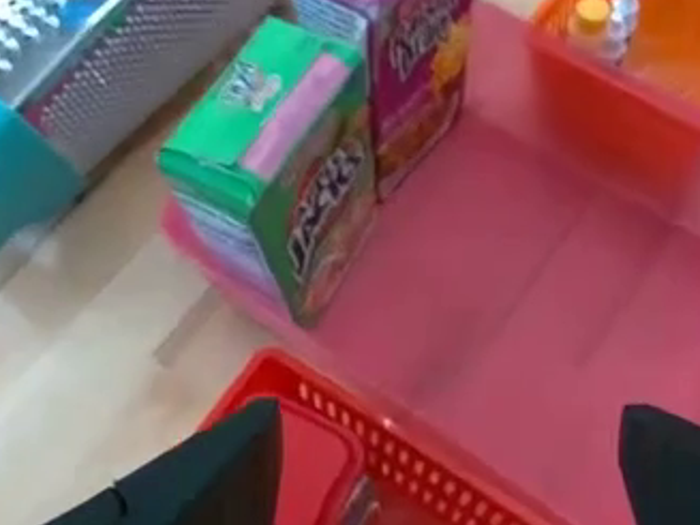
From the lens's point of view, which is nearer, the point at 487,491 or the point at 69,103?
the point at 487,491

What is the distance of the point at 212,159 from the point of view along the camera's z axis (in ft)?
0.758

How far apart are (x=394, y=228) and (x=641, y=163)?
0.414 feet

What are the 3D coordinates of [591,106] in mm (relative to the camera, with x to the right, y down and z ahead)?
(117, -75, 334)

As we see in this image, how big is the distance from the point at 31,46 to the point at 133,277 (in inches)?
4.50

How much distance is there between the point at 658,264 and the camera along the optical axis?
33.9 centimetres

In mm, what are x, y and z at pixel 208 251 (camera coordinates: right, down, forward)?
(-57, -4, 284)

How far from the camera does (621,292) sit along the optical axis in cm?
33.3

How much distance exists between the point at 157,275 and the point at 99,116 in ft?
0.269

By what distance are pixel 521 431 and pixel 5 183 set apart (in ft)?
0.849

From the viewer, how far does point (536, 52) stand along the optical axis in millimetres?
334

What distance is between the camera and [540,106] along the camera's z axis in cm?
35.6

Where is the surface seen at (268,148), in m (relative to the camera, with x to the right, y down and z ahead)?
(-0.026, -0.037, 0.233)

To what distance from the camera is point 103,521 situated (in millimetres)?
67

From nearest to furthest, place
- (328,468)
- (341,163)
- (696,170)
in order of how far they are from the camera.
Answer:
(328,468), (341,163), (696,170)

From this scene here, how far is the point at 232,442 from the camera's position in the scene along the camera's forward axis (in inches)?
3.47

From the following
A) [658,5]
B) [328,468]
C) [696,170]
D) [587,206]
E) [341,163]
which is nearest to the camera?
[328,468]

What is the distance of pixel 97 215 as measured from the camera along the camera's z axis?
377 millimetres

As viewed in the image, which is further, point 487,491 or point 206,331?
point 206,331

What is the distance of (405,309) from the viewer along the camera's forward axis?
338mm

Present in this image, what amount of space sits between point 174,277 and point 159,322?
0.98 inches

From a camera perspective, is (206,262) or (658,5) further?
(658,5)

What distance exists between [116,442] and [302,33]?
0.650 feet
